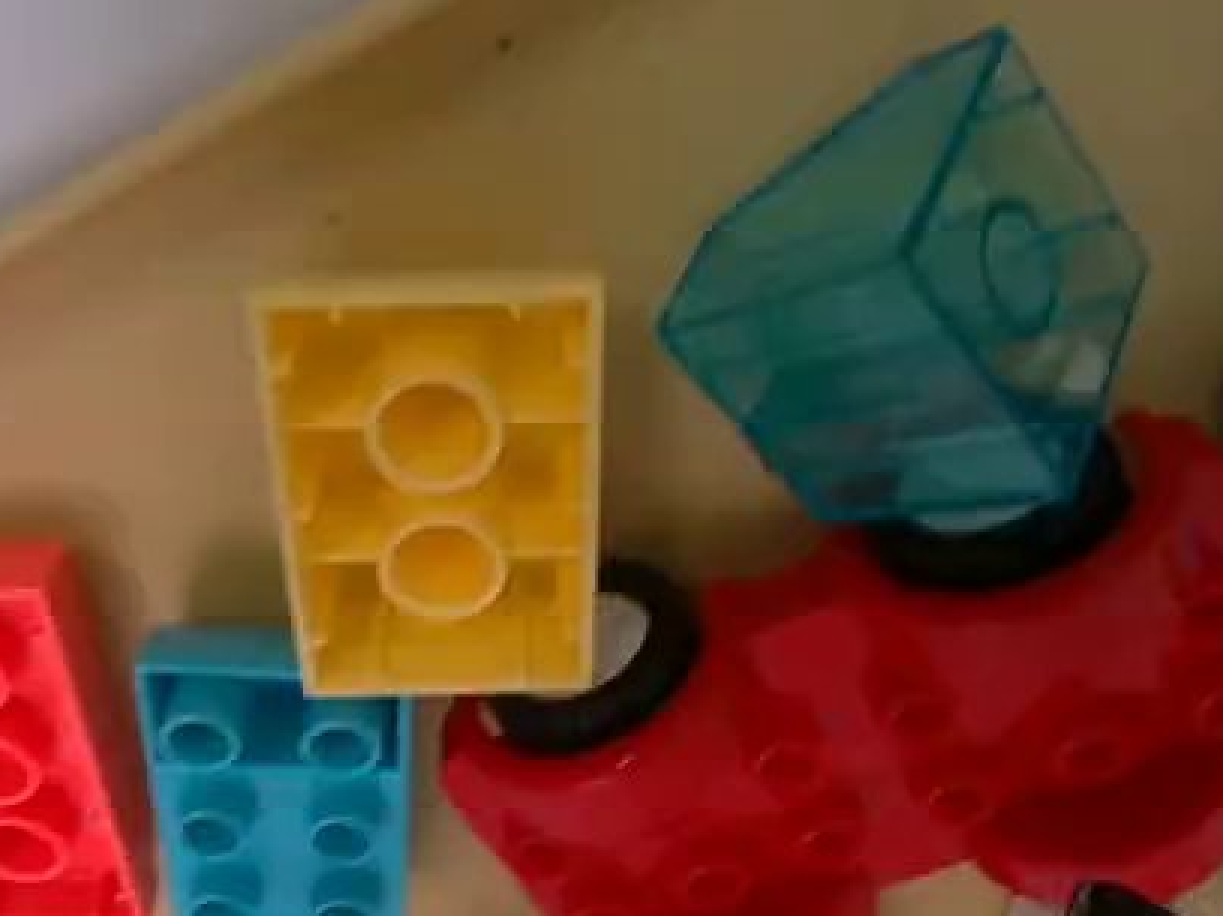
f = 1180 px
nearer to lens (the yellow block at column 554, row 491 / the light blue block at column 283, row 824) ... the yellow block
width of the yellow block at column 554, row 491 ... 3.2 cm
